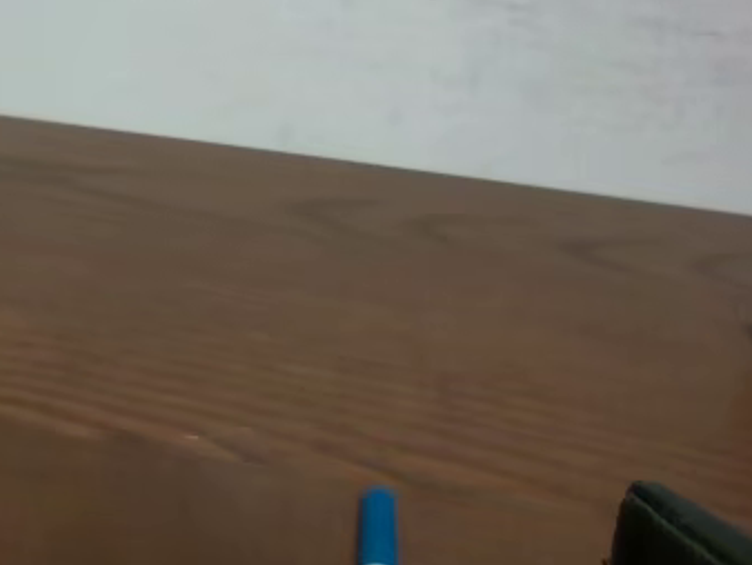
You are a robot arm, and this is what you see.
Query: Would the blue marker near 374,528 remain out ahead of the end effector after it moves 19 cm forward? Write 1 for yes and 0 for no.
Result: 0
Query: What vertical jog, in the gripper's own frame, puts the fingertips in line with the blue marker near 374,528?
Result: In the tool frame, the vertical correction needed to align with the blue marker near 374,528 is 14.4 cm down.
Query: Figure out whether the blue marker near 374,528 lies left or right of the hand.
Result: Horizontally, the blue marker near 374,528 is offset from the gripper to the right.
